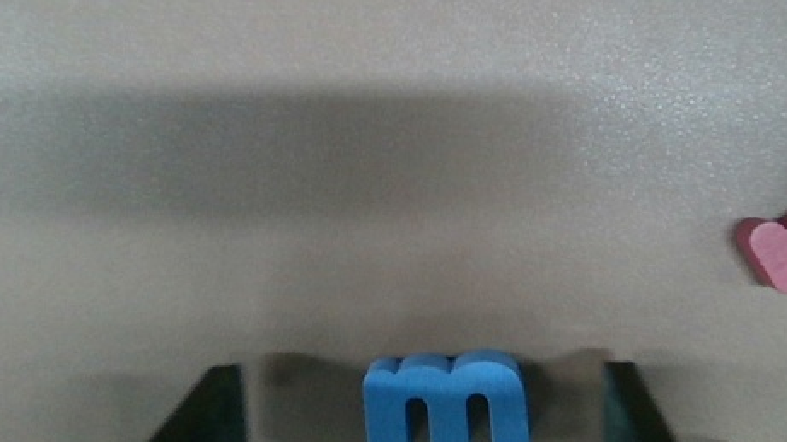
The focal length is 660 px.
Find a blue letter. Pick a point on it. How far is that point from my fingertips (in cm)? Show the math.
Where the fingertips would meet: pixel (424, 378), depth: about 16.4 cm
Blue letter: pixel (448, 407), depth: about 14.6 cm
Forward = object depth - fingertip depth = 14.6 - 16.4 = -1.8 cm
Right of the fingertips: about 0.6 cm
Down from the fingertips: about 0.0 cm
Distance = sqrt(forward^2 + right^2 + down^2) = sqrt((-1.8)^2 + 0.6^2 + 0.0^2) = 1.9 cm
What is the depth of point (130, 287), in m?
0.155
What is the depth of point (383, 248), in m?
0.154
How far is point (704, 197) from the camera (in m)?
0.154
